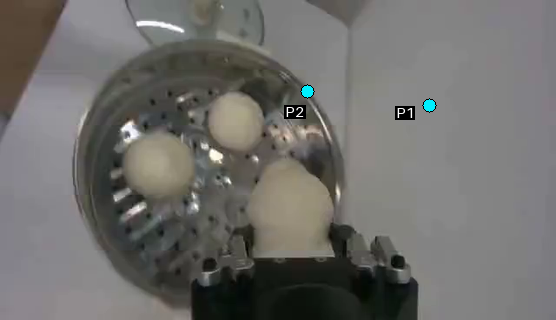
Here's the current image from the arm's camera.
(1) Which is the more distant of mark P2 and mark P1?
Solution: Mark P1
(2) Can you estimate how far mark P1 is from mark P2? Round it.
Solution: 9 inches
